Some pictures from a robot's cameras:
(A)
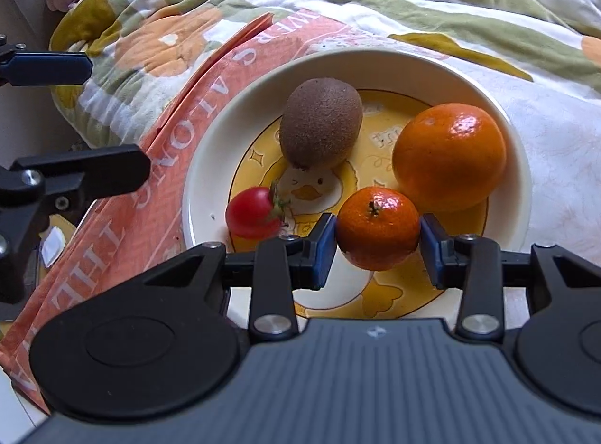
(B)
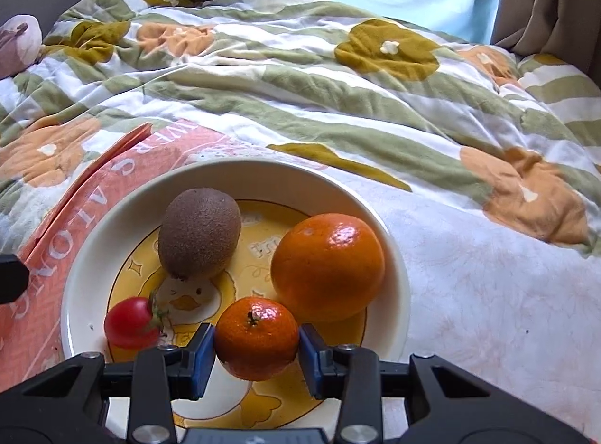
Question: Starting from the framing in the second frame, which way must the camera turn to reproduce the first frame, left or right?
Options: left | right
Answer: left

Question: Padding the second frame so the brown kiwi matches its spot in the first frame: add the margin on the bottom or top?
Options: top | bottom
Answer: bottom

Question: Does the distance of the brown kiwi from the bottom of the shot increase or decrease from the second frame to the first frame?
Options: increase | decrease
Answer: increase

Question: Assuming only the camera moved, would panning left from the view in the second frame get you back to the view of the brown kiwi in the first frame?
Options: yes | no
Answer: yes

